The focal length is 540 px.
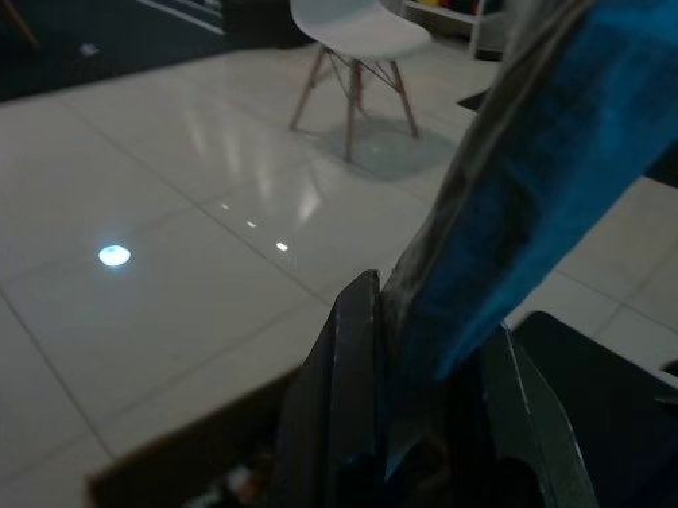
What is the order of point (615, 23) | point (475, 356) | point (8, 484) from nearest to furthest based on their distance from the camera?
point (615, 23) → point (475, 356) → point (8, 484)

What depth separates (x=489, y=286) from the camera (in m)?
0.065

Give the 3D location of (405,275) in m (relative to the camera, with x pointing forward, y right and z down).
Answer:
(0.071, 0.009, 0.003)

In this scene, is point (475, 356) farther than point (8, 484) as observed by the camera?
No

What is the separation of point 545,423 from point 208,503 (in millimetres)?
848

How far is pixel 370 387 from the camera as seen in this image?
6.9cm

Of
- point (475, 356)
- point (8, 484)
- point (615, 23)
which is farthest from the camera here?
point (8, 484)

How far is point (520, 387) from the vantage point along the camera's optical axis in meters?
0.068

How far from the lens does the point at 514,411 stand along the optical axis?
66mm

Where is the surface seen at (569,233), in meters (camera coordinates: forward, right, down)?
(0.061, 0.027, -0.002)

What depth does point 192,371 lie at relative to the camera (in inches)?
41.68

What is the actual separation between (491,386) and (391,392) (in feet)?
0.050

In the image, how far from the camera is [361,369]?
0.234ft

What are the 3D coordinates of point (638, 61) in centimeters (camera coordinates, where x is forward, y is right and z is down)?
(5.1, 2.9, -1.9)

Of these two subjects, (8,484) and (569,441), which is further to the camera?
(8,484)

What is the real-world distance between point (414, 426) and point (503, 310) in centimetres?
2.6

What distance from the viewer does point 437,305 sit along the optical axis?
0.067 metres

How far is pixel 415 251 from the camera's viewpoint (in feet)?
0.229

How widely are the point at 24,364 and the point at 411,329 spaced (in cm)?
117.2

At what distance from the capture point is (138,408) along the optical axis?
99.7cm

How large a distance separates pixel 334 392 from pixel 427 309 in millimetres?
16
